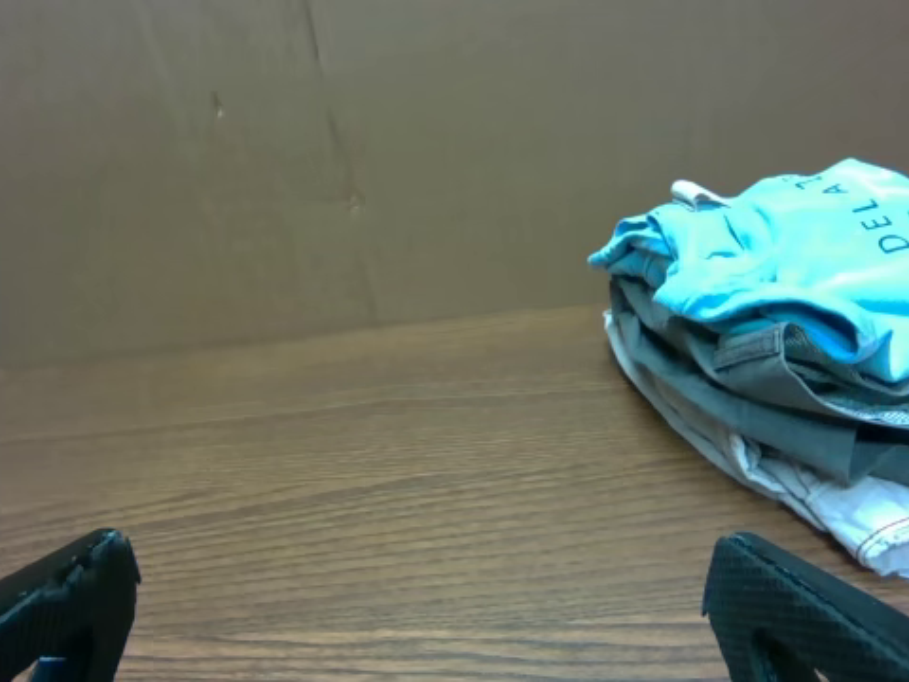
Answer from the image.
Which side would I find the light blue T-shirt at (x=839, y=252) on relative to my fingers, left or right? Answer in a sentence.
For the light blue T-shirt at (x=839, y=252), it's right.

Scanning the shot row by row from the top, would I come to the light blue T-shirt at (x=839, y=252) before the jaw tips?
Yes.

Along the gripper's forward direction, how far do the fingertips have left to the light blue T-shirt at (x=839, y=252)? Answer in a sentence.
The light blue T-shirt at (x=839, y=252) is 27.6 cm ahead.

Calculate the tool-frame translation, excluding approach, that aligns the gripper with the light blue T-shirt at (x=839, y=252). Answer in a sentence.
To line the gripper up with the light blue T-shirt at (x=839, y=252) in its own frame, it should move 24.4 cm right and 3.1 cm down.

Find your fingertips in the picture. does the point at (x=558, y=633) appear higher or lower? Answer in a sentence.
The point at (x=558, y=633) is lower in the picture.

